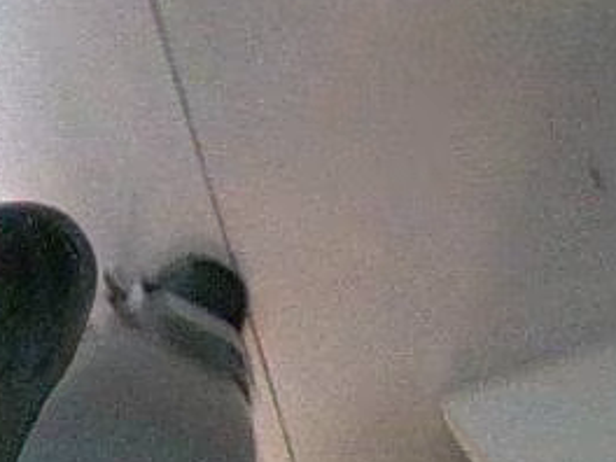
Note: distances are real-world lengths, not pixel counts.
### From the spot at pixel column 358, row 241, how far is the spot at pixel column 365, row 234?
Roughly 0.3 inches in a straight line.

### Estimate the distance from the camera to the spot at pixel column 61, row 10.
It's about 23.7 inches away.

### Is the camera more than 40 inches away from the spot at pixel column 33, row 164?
no

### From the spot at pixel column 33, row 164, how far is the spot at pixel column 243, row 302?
I'd say 6.5 inches.

